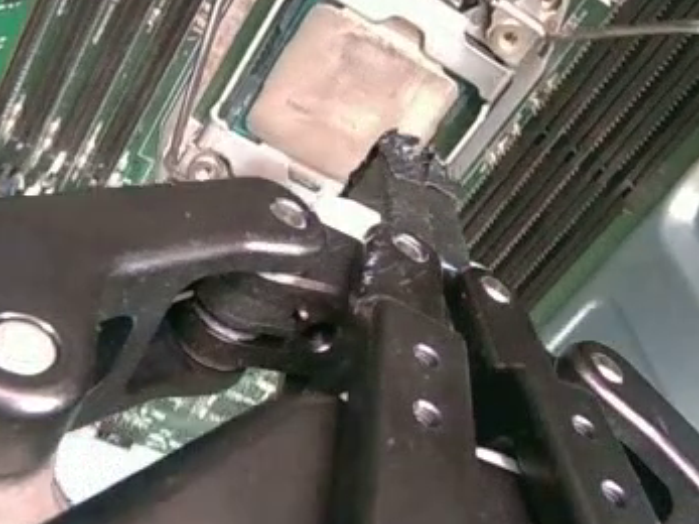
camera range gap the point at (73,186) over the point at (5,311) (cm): 13.9
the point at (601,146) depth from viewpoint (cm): 21.4
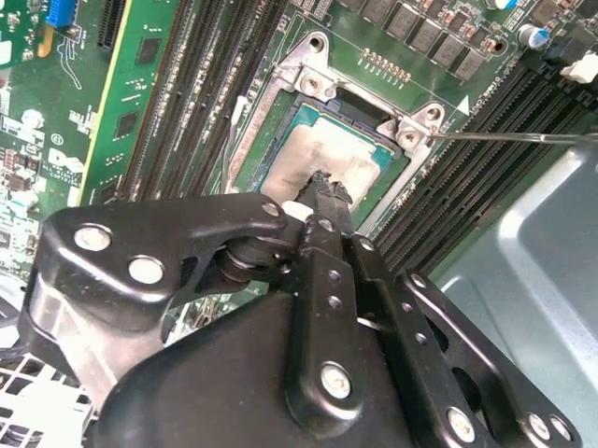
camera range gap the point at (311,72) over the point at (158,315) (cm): 7.4
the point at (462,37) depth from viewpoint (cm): 13.6
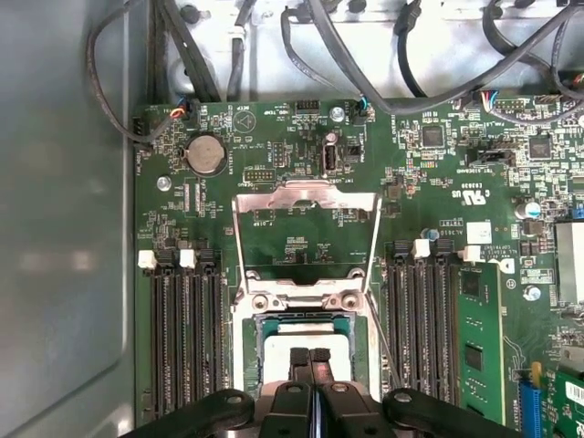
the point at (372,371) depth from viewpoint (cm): 18.8
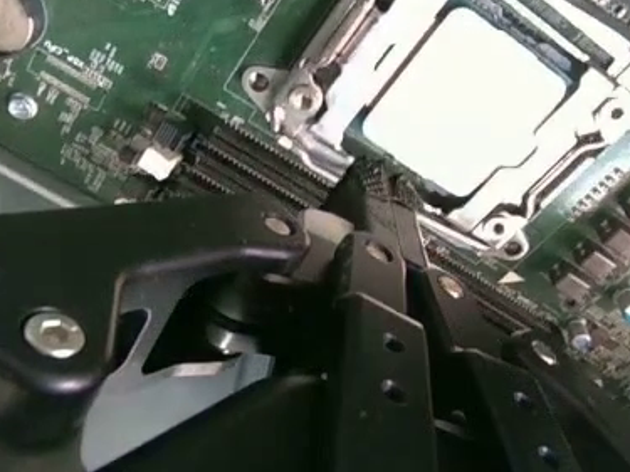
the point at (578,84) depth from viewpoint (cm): 17.1
